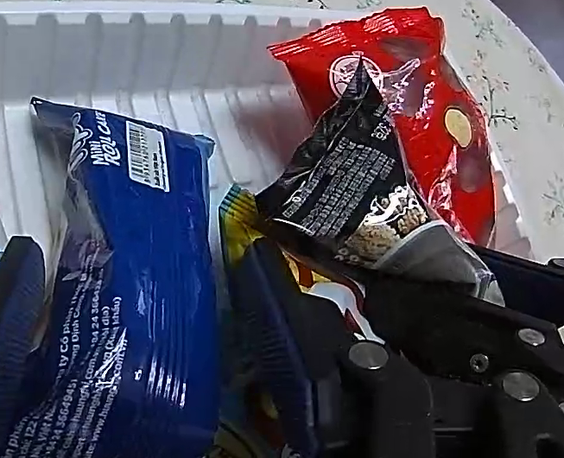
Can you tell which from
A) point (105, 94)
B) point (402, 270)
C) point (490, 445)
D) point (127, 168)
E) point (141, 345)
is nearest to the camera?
point (490, 445)

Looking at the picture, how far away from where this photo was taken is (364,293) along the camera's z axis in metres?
0.144

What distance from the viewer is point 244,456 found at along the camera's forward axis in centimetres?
11.2

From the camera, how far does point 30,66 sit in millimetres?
145

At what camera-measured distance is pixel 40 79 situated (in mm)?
150

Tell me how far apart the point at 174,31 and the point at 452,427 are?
0.472 feet

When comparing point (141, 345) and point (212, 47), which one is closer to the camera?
point (141, 345)

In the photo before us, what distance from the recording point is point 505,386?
0.084 m

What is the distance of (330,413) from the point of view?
7.8cm

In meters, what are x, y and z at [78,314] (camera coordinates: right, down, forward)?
(-0.039, 0.018, 0.099)

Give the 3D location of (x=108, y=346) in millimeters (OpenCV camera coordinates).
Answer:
(-32, 23, 97)

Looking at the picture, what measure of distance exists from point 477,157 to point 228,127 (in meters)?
0.089

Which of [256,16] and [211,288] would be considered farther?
[256,16]

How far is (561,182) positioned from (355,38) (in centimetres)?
20.4

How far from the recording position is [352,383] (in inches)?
3.25

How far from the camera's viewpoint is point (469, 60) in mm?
295

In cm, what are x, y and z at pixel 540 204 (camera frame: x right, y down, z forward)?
(15.1, -0.6, 28.4)

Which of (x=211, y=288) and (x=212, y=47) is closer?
(x=211, y=288)

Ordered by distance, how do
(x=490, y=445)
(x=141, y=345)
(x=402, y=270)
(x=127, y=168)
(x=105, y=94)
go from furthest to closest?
(x=105, y=94), (x=402, y=270), (x=127, y=168), (x=141, y=345), (x=490, y=445)

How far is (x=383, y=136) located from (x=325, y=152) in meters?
0.018

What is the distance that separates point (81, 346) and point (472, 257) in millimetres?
102

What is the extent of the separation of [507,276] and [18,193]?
0.143 m

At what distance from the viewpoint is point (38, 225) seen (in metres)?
0.140
